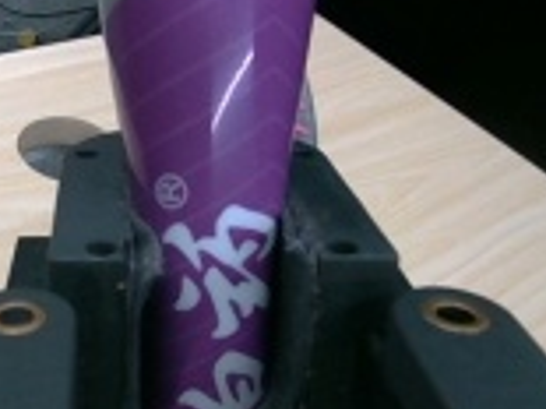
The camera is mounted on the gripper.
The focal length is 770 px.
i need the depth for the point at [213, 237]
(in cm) 8.6 cm
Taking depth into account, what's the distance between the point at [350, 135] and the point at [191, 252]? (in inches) 14.6 in
